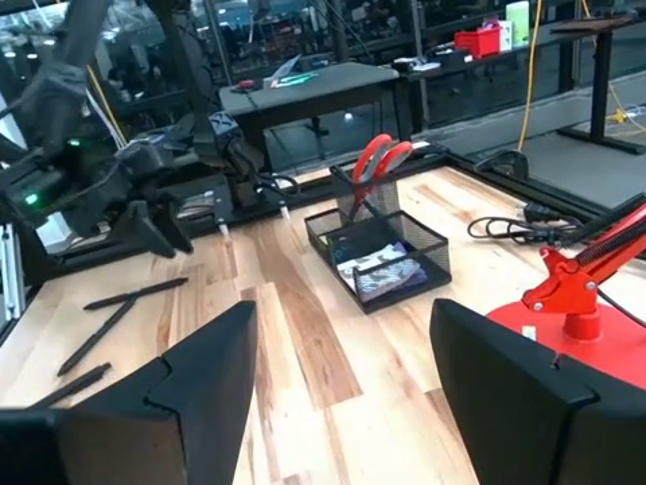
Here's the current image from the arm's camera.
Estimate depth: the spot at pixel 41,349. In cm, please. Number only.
52
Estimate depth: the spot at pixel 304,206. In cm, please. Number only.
76
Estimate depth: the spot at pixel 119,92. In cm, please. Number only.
330
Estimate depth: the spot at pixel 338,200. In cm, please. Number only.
62
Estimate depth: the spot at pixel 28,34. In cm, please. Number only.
305
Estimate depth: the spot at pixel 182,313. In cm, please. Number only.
53
